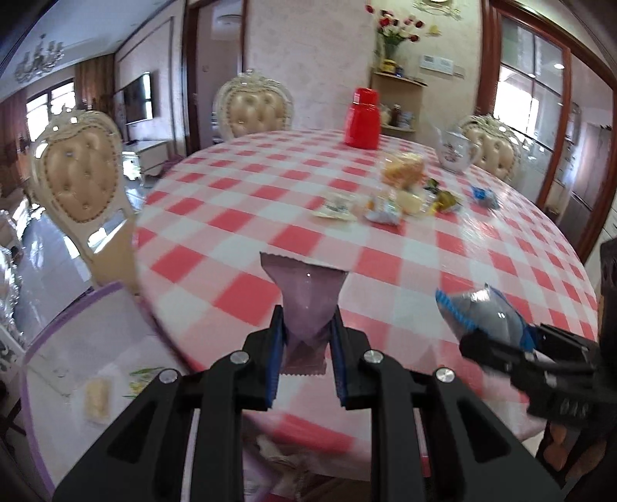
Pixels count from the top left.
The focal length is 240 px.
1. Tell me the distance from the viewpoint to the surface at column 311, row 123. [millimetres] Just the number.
1514
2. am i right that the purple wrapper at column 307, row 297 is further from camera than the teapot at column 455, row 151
nope
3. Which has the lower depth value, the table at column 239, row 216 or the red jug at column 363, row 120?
table
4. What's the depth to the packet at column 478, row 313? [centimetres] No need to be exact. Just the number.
12
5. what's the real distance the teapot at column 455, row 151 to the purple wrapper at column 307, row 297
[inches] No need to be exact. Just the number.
34
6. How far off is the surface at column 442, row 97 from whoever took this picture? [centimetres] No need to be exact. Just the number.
122
